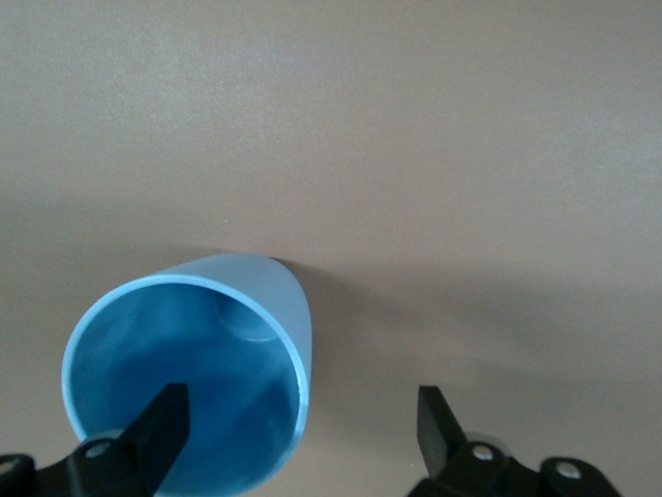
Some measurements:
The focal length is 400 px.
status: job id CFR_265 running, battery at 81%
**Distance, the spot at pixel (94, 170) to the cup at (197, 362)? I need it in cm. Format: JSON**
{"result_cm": 11.9}

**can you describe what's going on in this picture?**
a light blue cup sits on a plain greyish-beige surface, with its open end facing the camera. two black gripper fingers come in from the bottom of the view, and the left one overlaps the cup's opening. soft shadows fall on the surface to the right of the cup.

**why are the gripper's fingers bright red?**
they aren't red, the gripper's fingers are black.

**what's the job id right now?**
it's CFR_265

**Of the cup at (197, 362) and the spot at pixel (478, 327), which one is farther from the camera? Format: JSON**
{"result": "spot at pixel (478, 327)"}

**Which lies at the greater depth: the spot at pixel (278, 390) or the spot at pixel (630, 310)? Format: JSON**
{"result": "spot at pixel (630, 310)"}

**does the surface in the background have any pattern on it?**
no, it's a plain greyish-beige surface with a slight sheen and some soft shadows.

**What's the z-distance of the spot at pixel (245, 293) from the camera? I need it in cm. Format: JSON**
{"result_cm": 12.0}

